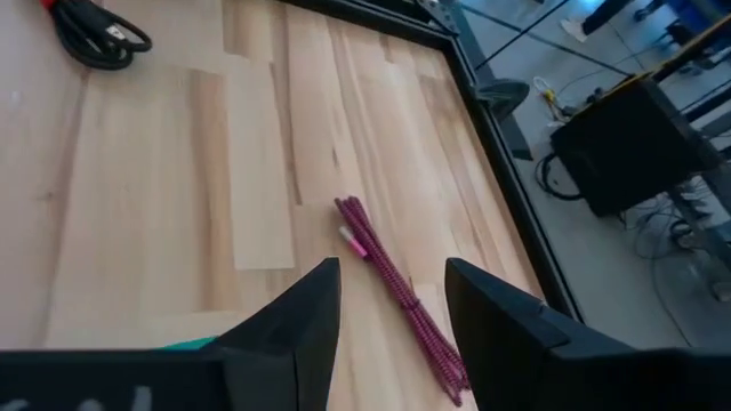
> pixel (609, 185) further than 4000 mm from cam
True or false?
false
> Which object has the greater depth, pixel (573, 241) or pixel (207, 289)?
pixel (573, 241)
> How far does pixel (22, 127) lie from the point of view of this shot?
225 mm
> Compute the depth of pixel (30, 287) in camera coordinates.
189 mm
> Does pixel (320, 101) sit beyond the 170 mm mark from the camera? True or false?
true
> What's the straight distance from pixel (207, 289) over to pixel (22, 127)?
151 mm
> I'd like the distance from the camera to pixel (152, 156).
252 mm
